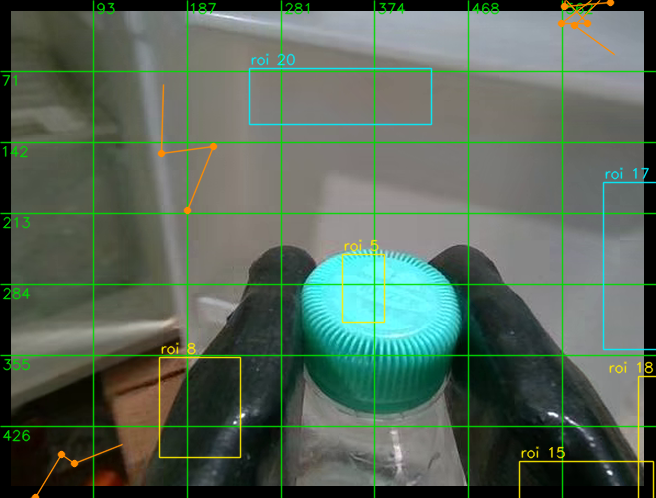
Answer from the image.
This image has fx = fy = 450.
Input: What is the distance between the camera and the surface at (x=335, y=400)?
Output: 3.1 in
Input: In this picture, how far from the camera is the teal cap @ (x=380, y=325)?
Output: 2.9 in
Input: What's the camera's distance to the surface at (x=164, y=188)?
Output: 12.0 in
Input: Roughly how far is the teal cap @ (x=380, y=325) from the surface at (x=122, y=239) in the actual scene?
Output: 21.7 in
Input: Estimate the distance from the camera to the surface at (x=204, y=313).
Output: 14.9 in
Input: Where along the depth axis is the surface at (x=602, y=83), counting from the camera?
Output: 7.5 in
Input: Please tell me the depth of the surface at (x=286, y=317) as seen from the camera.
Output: 2.9 in
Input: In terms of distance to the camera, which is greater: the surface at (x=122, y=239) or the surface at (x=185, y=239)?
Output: the surface at (x=122, y=239)
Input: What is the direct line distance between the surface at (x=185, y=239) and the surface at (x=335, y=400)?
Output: 11.1 in
